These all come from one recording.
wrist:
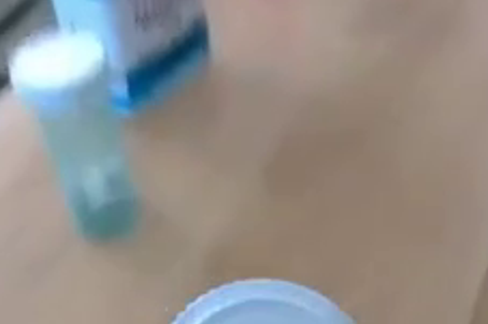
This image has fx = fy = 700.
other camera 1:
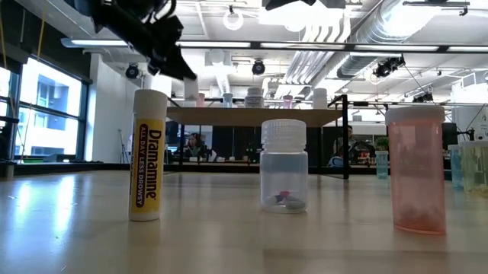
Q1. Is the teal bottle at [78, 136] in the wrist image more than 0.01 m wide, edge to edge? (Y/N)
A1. Y

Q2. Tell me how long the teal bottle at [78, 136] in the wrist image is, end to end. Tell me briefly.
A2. Around 0.068 m, longest side.

